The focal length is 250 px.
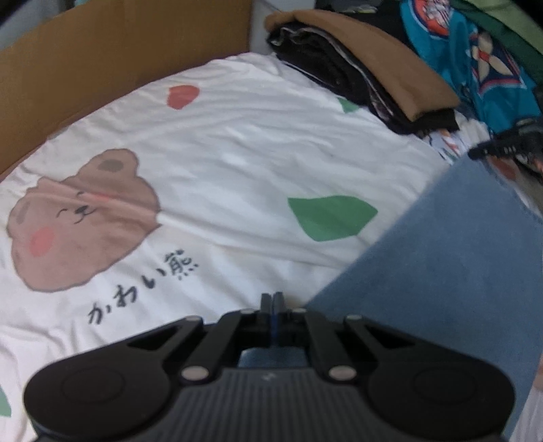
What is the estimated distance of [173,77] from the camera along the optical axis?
1.130 ft

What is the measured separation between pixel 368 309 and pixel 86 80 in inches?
19.62

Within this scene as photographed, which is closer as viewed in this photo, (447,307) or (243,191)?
(447,307)

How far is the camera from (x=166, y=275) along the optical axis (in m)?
0.17

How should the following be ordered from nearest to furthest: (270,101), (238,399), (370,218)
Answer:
(238,399), (370,218), (270,101)

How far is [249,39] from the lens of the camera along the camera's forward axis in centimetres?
38.9

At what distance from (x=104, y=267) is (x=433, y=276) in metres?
0.26

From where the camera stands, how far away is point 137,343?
0.237 ft

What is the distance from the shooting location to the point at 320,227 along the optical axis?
0.661ft

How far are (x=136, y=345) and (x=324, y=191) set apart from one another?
194mm

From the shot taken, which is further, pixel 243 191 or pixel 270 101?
pixel 270 101

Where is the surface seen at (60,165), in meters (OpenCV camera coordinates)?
(-0.269, -0.095, 0.231)

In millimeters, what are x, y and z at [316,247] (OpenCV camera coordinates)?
(35, 6, 191)

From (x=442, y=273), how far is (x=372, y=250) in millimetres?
68

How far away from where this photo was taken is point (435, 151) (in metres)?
0.28

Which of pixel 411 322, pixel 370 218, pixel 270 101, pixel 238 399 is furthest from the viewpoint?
pixel 270 101

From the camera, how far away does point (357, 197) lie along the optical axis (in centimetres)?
22.0

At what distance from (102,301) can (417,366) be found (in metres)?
0.20

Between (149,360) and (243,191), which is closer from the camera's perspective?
(149,360)

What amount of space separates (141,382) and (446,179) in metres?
0.32

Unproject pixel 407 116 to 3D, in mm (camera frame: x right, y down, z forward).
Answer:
(171, -153, 254)

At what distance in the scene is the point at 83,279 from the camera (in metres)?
0.16

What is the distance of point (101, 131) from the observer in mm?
267
